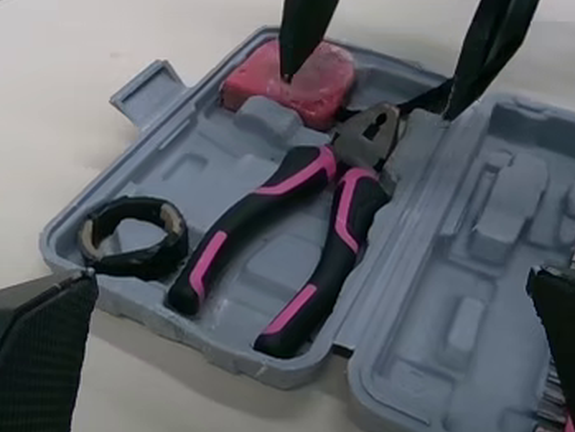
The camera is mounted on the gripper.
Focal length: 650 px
**What is the direct line distance between pixel (155, 406) and the red tape measure at (318, 86) in inches?**
7

**Can you tell me which is farther away, the red tape measure at (318, 86) or pixel (150, 333)?**
red tape measure at (318, 86)

**What's the depth of pixel (43, 388) in this frame in inches?**
3

**i need the depth for pixel (399, 124)
[inches]**
13

